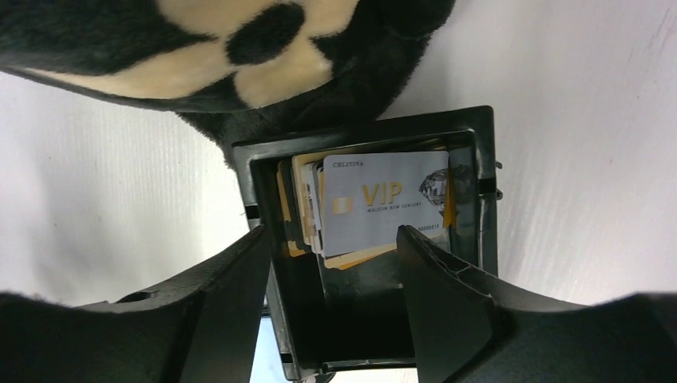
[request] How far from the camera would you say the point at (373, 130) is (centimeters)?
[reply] 16.2 centimeters
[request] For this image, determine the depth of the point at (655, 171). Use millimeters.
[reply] 217 millimeters
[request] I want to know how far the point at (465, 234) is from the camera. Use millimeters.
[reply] 185 millimeters
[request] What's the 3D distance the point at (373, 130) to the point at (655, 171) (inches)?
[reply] 7.6 inches
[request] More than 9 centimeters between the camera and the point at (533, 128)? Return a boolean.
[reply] true
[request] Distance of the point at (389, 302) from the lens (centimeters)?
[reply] 25.7 centimeters
